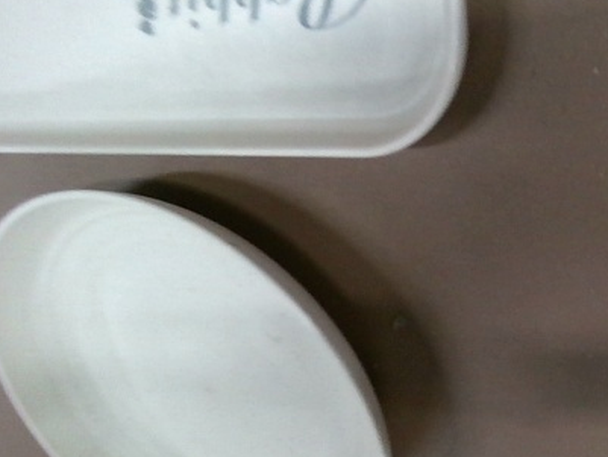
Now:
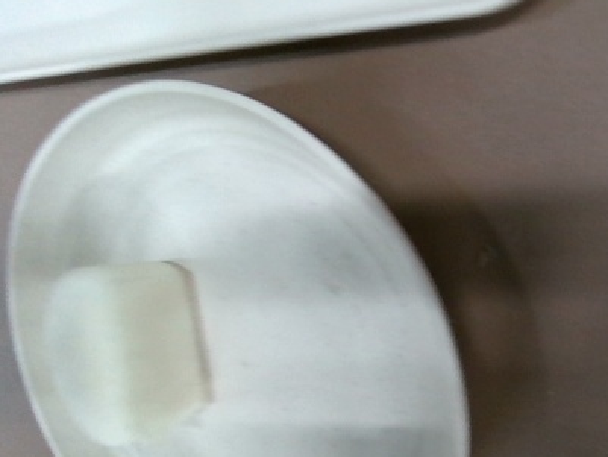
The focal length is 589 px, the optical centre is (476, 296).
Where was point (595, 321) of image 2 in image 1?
[487, 372]
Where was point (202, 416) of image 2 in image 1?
[178, 419]
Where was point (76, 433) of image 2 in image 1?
[70, 435]
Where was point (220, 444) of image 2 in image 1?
[197, 440]
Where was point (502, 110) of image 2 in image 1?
[404, 214]
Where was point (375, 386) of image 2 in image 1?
[320, 408]
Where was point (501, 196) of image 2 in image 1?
[408, 278]
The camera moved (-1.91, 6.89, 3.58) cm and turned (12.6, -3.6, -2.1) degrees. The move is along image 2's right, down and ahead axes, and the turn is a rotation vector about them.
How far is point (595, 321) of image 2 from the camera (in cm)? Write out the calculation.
Same point in image 1: (487, 372)
Lens distortion: small
Without the rotation = (487, 372) rotated by (-12.6, 3.6, 2.1) degrees = (520, 511)
Shift in y = 511 − 321 = 190 px
Pixels from centre = 511 − 296 = 215 px
Depth = (focal length × move down − pixels from centre × move ahead) ÷ shift = (589 × 6.89 − 215 × 3.58) ÷ 190 = (4058.21 − 769.7) ÷ 190 = 3288.51 ÷ 190 = 17.3 cm
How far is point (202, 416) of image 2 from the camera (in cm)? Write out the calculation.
Same point in image 1: (178, 419)
Lens distortion: small
Without the rotation = (178, 419) rotated by (-12.6, 3.6, 2.1) degrees = (197, 546)
Shift in y = 546 − 416 = 130 px
Pixels from centre = 546 − 296 = 250 px
Depth = (focal length × move down − pixels from centre × move ahead) ÷ shift = (589 × 6.89 − 250 × 3.58) ÷ 130 = (4058.21 − 895) ÷ 130 = 3163.21 ÷ 130 = 24.3 cm
